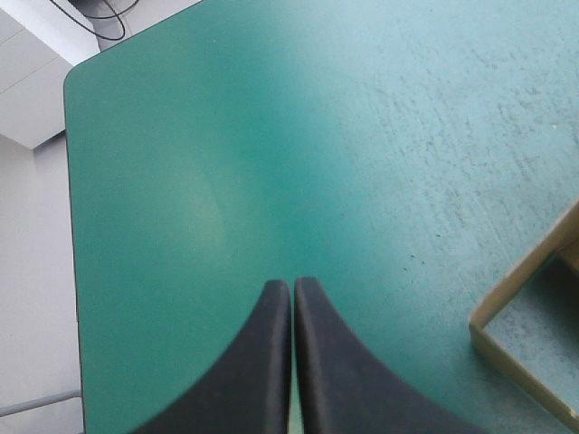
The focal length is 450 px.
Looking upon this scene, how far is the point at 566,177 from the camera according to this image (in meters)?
0.391

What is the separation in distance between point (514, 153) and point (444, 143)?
0.061 m

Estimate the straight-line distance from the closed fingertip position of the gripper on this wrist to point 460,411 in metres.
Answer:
0.308

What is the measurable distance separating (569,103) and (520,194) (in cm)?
9.8

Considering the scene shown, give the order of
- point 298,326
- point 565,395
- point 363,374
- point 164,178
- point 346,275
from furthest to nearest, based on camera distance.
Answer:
point 164,178
point 346,275
point 565,395
point 298,326
point 363,374

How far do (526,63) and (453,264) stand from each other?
21.1 cm

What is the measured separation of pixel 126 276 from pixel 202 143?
0.176m

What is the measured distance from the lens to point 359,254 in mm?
427

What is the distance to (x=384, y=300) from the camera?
1.328ft

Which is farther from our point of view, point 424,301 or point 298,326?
point 424,301

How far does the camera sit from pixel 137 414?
17.51 inches

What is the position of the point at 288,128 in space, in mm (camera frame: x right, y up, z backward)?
(3, 75, -503)

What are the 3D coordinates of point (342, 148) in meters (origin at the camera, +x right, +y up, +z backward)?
(0.060, 0.049, -0.472)

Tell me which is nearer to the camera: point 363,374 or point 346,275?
point 363,374

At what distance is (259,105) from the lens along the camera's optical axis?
527mm

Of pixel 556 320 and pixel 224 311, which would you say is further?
pixel 224 311

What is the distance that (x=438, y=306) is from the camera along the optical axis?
1.276 feet

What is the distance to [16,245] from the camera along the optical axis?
176.0cm

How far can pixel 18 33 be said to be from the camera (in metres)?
1.503

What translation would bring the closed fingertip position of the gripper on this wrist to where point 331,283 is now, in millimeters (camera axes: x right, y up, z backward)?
(42, -53, -306)

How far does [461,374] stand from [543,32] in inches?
13.17

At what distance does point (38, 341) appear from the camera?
5.137 feet

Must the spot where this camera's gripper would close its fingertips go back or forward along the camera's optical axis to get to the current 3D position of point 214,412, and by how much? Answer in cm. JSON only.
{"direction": "back", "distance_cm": 5.7}

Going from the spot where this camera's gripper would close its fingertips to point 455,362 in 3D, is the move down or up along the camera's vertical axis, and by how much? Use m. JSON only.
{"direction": "down", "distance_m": 0.106}

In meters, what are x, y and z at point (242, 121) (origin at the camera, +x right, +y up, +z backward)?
(-0.052, 0.087, -0.528)

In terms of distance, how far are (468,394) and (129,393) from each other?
0.319m

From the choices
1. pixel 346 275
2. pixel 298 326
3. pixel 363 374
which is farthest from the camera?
pixel 346 275
